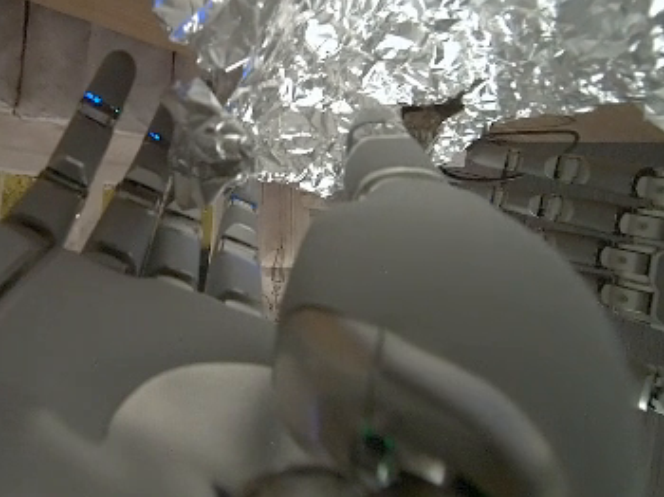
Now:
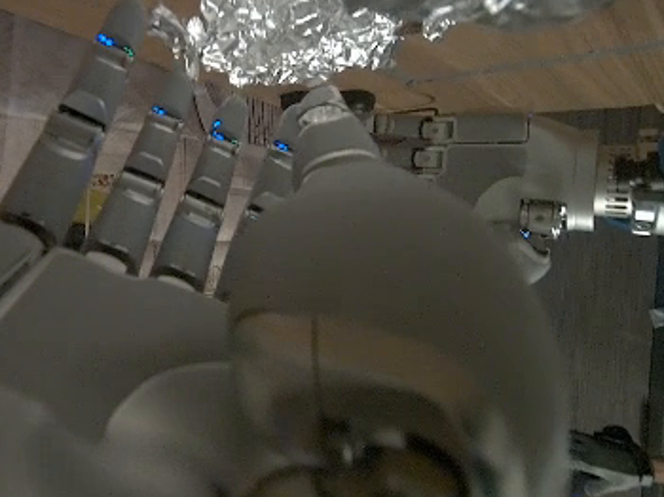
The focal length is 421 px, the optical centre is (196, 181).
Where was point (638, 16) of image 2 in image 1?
out of view
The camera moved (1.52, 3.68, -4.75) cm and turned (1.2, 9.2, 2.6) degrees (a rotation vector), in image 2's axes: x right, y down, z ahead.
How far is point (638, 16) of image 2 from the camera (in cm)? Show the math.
In image 1: out of view, so can't triangulate
Estimated depth ≈ 34.5 cm
